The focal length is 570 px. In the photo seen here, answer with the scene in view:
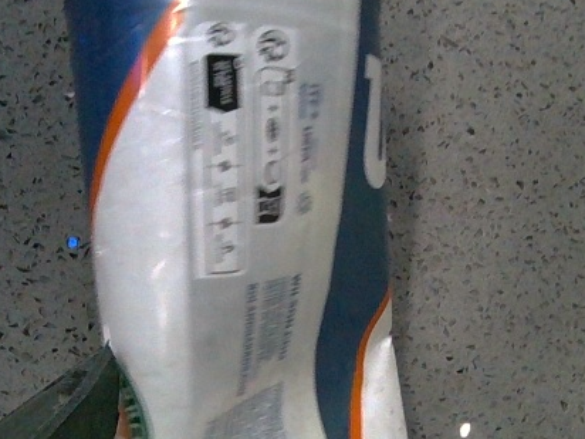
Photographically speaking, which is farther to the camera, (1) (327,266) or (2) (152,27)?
(1) (327,266)

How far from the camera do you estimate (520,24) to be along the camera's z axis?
0.195 m

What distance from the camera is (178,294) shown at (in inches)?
3.83

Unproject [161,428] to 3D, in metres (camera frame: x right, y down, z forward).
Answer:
(-0.023, 0.037, 0.100)

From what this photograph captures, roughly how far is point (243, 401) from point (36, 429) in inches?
1.64

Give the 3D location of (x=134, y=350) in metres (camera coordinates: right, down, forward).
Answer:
(-0.028, 0.023, 0.099)

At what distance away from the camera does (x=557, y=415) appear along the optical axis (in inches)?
7.58

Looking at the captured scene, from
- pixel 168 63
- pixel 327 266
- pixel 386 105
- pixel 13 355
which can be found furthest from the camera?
pixel 386 105

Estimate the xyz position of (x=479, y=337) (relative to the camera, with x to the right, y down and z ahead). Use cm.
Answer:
(6.3, 4.0, 18.8)

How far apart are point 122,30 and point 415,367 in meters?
0.136

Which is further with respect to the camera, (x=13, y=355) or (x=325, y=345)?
(x=13, y=355)

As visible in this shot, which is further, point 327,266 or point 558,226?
point 558,226

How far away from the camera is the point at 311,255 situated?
0.111 metres

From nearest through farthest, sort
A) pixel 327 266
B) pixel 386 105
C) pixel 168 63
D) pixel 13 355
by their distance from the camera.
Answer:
1. pixel 168 63
2. pixel 327 266
3. pixel 13 355
4. pixel 386 105

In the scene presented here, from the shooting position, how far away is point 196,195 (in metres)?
0.096

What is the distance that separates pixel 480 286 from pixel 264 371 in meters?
0.105

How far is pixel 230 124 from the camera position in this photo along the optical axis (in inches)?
3.82

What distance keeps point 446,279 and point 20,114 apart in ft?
0.457

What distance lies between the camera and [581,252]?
7.77 inches

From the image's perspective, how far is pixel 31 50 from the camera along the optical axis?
0.162 m

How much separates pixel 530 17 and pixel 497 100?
1.27 inches

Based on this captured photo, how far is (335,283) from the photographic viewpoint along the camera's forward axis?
0.118 meters

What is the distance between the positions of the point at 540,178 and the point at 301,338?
0.402ft
